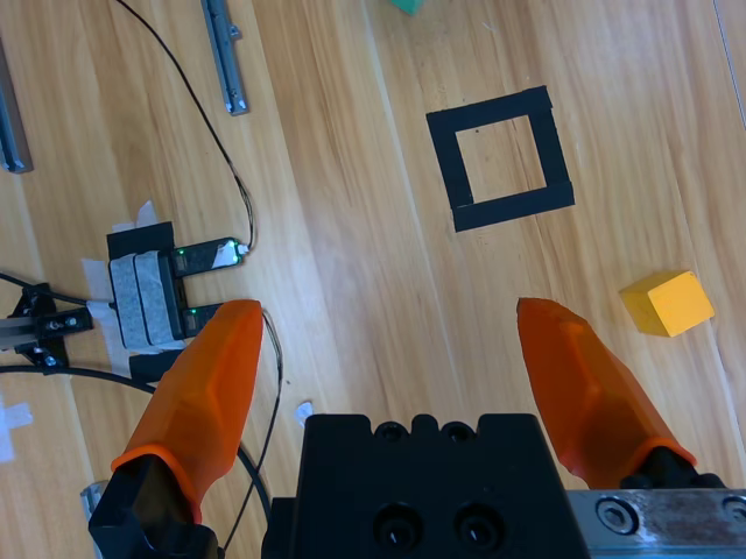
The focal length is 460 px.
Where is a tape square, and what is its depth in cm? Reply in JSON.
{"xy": [512, 206], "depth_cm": 37.9}
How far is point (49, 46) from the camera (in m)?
0.379
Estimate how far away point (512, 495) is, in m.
0.069
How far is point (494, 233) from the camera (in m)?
0.379
